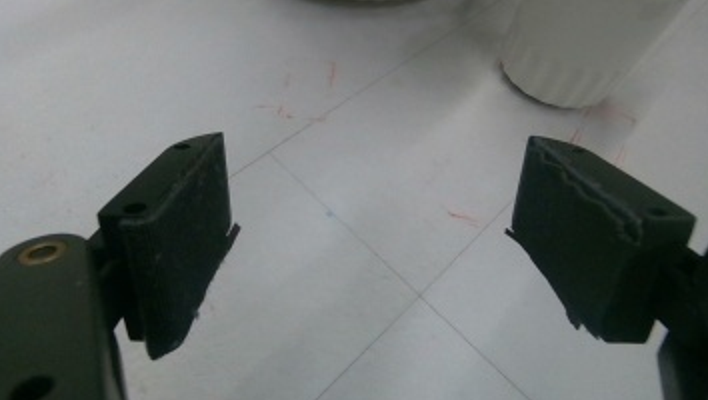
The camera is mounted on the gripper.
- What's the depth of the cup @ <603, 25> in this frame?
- Maybe 18 cm.
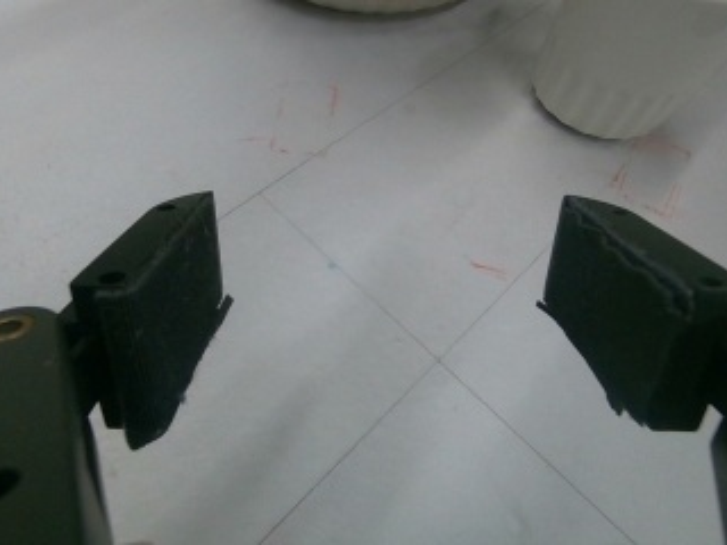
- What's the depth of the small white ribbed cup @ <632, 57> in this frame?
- Maybe 18 cm.
